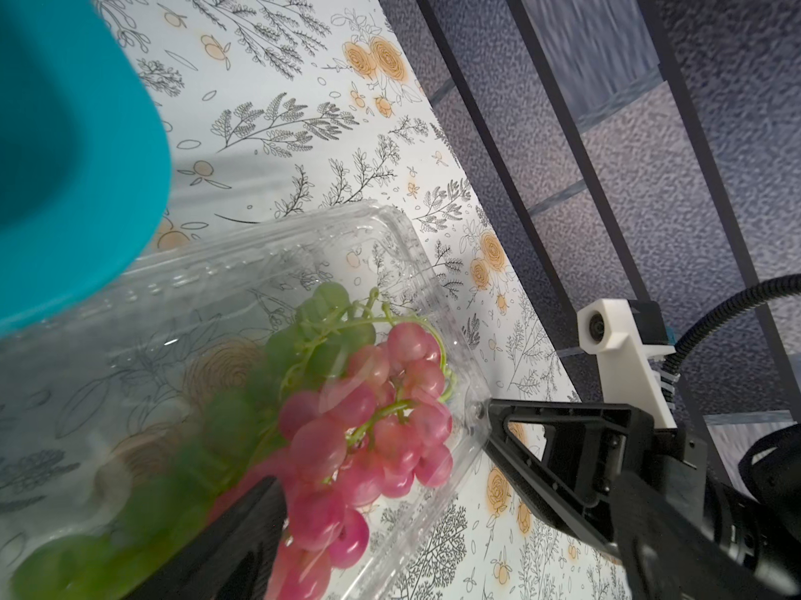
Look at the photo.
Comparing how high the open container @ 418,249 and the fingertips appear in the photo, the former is higher.
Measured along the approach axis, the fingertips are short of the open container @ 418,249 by 0.197 metres.
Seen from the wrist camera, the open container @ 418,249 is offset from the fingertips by 0.019 metres left.
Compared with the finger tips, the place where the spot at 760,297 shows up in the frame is higher.
